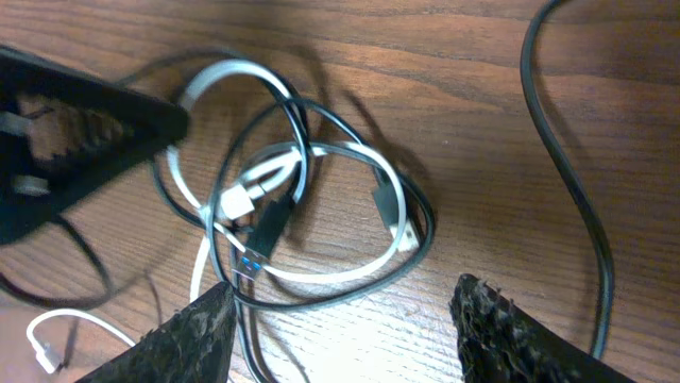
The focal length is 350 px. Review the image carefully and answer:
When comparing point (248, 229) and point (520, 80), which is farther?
point (248, 229)

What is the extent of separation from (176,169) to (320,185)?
103 mm

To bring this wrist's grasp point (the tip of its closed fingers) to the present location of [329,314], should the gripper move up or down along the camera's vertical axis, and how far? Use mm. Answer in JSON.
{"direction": "down", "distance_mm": 30}

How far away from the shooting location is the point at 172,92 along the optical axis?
0.240 m

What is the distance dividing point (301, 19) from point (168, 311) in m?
0.199

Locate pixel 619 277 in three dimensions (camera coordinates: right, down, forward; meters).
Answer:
(0.118, 0.036, 0.142)

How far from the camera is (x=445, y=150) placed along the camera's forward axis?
0.568ft

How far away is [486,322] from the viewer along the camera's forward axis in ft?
0.253

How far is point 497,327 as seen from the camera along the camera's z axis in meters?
0.073

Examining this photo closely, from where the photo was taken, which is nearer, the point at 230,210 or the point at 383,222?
the point at 383,222

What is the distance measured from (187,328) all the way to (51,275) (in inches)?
10.10

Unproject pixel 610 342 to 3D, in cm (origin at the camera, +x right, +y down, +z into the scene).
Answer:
(11.2, 6.2, 13.9)

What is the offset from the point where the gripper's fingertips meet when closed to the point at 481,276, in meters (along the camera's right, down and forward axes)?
(0.067, 0.005, 0.064)

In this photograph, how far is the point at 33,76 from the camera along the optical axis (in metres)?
0.103

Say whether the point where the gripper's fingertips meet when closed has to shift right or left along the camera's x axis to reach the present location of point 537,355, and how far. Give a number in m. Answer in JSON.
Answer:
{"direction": "right", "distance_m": 0.035}

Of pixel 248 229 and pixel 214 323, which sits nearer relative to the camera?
pixel 214 323

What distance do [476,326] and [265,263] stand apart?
0.133 m

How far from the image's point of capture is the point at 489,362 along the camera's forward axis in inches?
2.50

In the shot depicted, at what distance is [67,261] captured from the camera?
0.249 m

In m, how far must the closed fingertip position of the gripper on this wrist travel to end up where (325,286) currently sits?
0.090

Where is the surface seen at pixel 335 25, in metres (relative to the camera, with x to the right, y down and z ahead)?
(-0.001, -0.099, 0.206)

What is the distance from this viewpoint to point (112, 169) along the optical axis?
5.05 inches

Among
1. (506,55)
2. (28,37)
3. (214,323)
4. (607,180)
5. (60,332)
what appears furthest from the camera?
(28,37)

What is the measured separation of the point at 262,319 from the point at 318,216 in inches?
2.57

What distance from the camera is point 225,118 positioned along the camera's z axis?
0.222 meters

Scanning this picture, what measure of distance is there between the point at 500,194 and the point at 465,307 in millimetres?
94

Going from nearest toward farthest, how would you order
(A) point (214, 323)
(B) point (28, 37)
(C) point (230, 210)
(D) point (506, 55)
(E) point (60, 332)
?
(A) point (214, 323) → (D) point (506, 55) → (C) point (230, 210) → (E) point (60, 332) → (B) point (28, 37)
